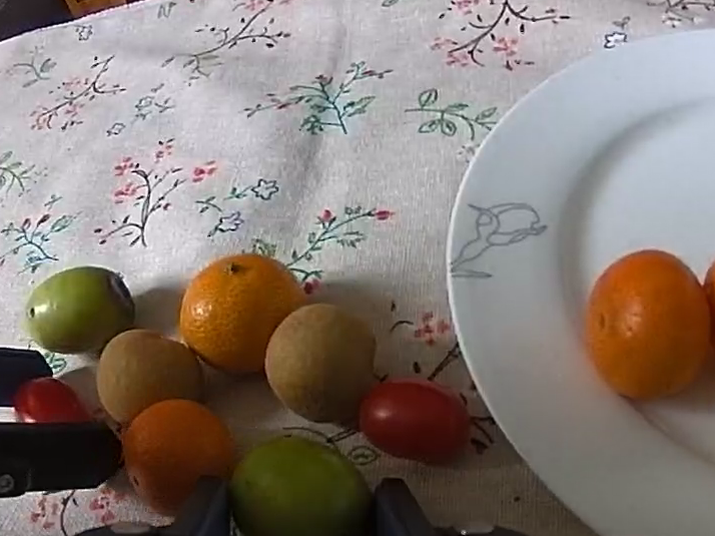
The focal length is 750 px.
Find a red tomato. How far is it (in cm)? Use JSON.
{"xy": [410, 417], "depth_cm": 17.1}
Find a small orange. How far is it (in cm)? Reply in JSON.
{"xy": [644, 309], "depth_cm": 14.8}
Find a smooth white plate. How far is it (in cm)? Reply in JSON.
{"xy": [694, 141], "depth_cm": 20.9}
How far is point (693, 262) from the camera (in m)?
0.18
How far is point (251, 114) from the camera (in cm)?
28.7
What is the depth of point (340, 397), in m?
0.18
